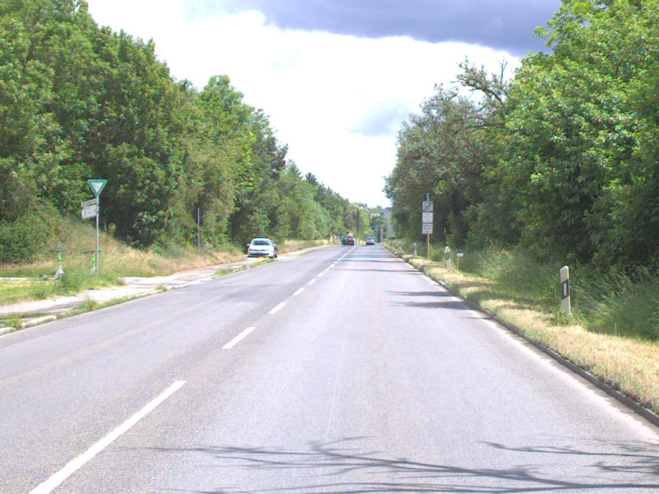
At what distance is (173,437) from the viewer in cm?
1491

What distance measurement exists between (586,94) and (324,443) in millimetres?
29661

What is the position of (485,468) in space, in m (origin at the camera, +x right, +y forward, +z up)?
(1.06, 13.27, -1.49)

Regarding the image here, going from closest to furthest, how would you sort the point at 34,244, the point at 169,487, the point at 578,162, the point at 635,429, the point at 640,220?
the point at 169,487 < the point at 635,429 < the point at 640,220 < the point at 578,162 < the point at 34,244

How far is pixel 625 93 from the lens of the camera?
41890 mm

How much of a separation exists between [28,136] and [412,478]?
68466 millimetres

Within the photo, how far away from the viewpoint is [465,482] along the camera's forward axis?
1234 centimetres

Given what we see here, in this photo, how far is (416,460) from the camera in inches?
527

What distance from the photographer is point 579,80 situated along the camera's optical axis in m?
44.9

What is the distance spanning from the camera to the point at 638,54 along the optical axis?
42.8 meters

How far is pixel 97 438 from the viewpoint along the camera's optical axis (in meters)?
15.0

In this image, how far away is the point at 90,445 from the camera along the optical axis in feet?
47.4

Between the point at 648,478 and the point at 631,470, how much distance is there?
0.35m

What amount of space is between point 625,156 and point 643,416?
80.0 ft

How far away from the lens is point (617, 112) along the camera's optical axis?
137 ft

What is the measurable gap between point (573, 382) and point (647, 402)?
3389 mm

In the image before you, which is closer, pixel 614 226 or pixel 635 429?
pixel 635 429

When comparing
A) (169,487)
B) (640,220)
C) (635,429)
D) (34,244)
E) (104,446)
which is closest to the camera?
(169,487)

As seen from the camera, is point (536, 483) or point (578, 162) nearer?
point (536, 483)

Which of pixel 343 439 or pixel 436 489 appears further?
pixel 343 439

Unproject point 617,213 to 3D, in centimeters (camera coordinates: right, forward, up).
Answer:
(638, 4348, 73)

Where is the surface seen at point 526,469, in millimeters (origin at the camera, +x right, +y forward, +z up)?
(1312, 13059, -1470)

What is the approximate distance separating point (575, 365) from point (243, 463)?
1114cm
